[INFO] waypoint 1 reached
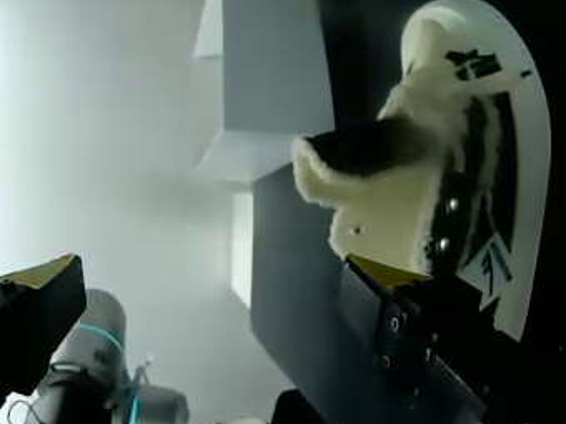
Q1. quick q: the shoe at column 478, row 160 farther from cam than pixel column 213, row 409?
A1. No.

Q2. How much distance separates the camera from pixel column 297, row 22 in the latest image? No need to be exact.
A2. 42 cm.

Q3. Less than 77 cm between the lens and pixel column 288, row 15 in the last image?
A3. Yes.

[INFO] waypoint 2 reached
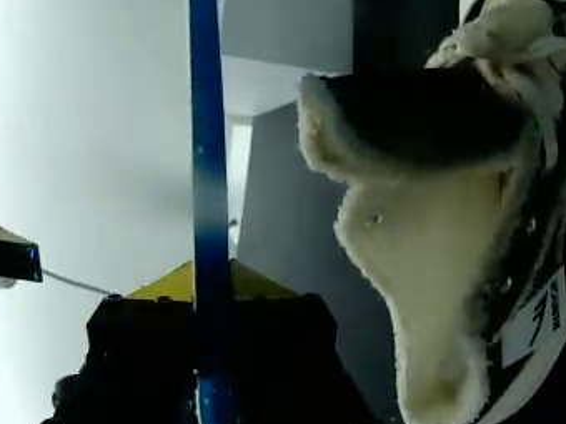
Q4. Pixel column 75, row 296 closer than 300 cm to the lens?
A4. Yes.

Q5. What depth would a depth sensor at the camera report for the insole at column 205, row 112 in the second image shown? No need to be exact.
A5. 8 cm.

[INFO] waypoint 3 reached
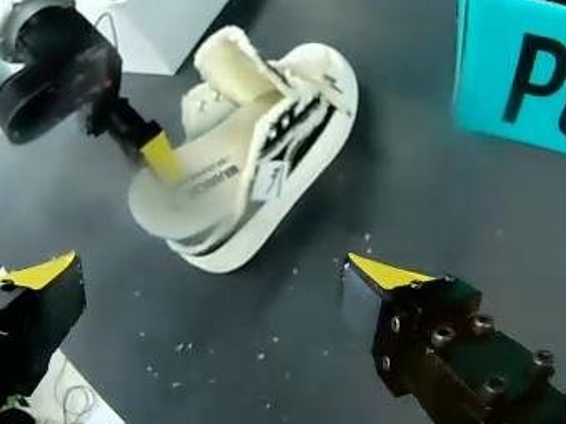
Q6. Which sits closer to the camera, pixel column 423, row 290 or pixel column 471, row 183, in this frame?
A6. Pixel column 423, row 290.

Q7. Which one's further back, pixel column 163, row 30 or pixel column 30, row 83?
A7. Pixel column 163, row 30.

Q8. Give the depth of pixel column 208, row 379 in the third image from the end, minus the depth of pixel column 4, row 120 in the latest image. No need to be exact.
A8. 145 cm.

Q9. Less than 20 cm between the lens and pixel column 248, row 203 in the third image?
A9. No.

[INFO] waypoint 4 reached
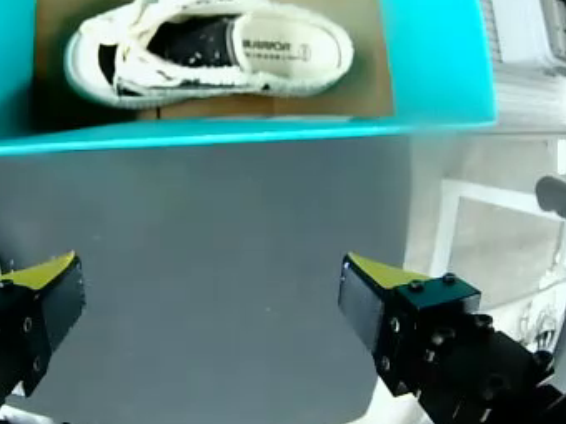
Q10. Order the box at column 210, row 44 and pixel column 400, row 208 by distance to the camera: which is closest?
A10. The box at column 210, row 44.

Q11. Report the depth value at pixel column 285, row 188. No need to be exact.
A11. 36 cm.

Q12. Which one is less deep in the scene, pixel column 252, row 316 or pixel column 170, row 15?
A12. Pixel column 170, row 15.

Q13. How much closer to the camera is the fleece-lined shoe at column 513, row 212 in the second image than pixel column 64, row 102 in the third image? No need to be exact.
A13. 14 cm.

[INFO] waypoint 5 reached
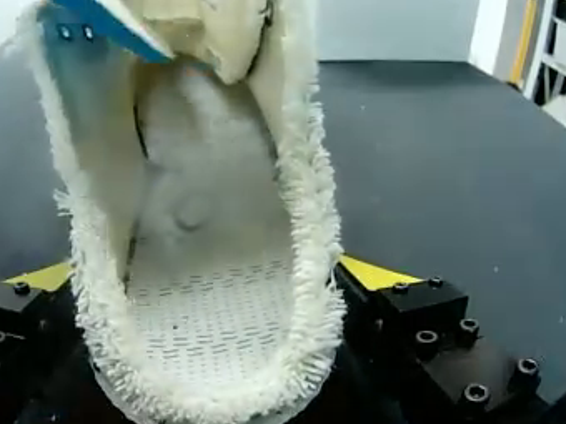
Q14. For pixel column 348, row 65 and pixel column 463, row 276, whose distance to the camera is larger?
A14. Pixel column 348, row 65.

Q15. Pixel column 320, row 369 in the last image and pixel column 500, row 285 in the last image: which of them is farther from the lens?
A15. Pixel column 500, row 285 in the last image.

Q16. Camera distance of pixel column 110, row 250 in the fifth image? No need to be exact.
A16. 10 cm.

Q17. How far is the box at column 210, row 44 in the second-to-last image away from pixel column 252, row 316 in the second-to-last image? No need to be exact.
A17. 28 cm.

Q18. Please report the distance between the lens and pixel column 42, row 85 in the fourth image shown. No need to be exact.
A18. 28 cm.

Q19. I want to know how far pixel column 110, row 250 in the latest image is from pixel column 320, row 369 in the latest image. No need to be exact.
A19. 7 cm.

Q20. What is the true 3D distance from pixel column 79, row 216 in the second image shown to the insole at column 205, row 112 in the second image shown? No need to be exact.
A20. 158 cm.

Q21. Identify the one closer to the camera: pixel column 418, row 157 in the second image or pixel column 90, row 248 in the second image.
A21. Pixel column 418, row 157 in the second image.

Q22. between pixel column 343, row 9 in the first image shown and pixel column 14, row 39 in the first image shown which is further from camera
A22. Pixel column 14, row 39 in the first image shown.

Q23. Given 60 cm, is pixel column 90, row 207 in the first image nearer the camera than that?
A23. No.

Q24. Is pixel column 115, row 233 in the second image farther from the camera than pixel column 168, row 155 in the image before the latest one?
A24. Yes.

